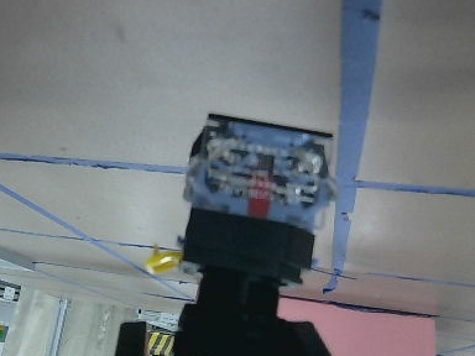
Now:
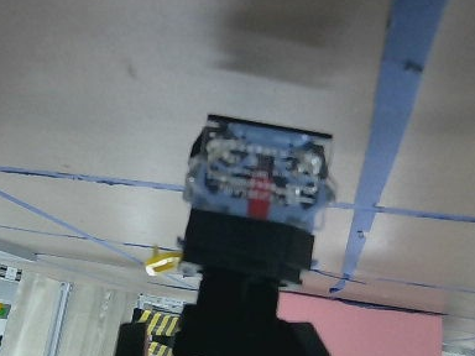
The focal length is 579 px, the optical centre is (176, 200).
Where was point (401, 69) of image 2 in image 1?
[360, 18]
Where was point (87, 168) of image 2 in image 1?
[82, 151]
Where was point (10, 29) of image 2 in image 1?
out of view
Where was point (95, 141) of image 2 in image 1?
[89, 118]
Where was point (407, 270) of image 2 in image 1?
[395, 260]
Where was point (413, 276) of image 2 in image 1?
[401, 267]
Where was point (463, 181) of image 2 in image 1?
[433, 145]
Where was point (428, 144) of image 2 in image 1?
[395, 102]
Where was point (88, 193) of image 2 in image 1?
[84, 181]
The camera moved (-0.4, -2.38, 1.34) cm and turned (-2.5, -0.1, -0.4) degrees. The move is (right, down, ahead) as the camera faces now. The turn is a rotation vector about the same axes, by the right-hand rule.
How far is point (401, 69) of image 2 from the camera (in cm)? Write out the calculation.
In image 1: (360, 18)
Lens distortion: small
Without the rotation = (360, 18) rotated by (2.5, 0.1, 0.4) degrees = (365, -9)
Shift in y = -9 − 69 = -78 px
Pixels from centre = -9 − 200 = -209 px
Depth = (focal length × move down − pixels from centre × move ahead) ÷ shift = (579 × (-2.38) − (-209) × 1.34) ÷ (-78) = (-1378.02 − (-280.06)) ÷ (-78) = -1097.96 ÷ (-78) = 14.1 cm
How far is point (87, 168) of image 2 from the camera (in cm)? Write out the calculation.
In image 1: (82, 151)
Lens distortion: small
Without the rotation = (82, 151) rotated by (2.5, 0.1, 0.4) degrees = (83, 125)
Shift in y = 125 − 168 = -43 px
Pixels from centre = 125 − 200 = -75 px
Depth = (focal length × move down − pixels from centre × move ahead) ÷ shift = (579 × (-2.38) − (-75) × 1.34) ÷ (-43) = (-1378.02 − (-100.5)) ÷ (-43) = -1277.52 ÷ (-43) = 29.7 cm
